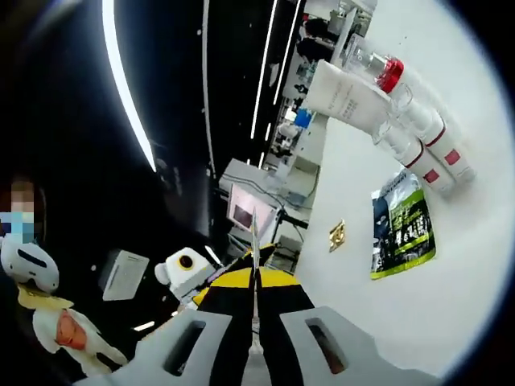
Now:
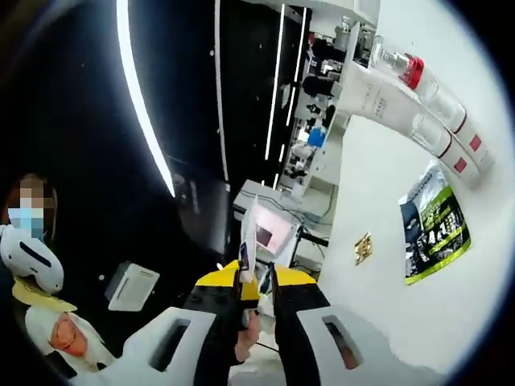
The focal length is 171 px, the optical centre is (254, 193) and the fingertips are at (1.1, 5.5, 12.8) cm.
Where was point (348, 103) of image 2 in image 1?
[315, 101]
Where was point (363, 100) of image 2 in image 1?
[331, 100]
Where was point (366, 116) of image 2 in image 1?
[333, 115]
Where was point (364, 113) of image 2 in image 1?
[331, 113]
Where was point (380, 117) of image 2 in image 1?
[347, 118]
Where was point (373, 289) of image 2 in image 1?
[343, 278]
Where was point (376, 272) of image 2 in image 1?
[347, 261]
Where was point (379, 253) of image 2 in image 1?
[350, 243]
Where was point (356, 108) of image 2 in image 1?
[322, 107]
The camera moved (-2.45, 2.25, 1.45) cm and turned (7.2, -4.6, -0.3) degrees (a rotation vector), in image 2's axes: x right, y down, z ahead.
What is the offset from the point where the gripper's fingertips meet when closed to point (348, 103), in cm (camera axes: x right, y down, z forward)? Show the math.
Same point in image 1: (315, 101)
Lens distortion: too large to triangulate
Estimated depth ≈ 14.7 cm
Right of the camera ≈ 10.4 cm
Down from the camera ≈ -10.0 cm
Offset = (right, down, depth) - fingertips = (10.4, -10.0, 14.7) - (1.1, 5.5, 12.8) = (9.3, -15.5, 1.9) cm
Between the fingers? no
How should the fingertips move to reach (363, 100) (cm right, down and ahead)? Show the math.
Same point in image 1: (331, 100)
Lens distortion: too large to triangulate
Estimated depth ≈ 13.5 cm
Right of the camera ≈ 11.7 cm
Down from the camera ≈ -10.0 cm
Offset = (right, down, depth) - fingertips = (11.7, -10.0, 13.5) - (1.1, 5.5, 12.8) = (10.6, -15.5, 0.7) cm
Between the fingers? no
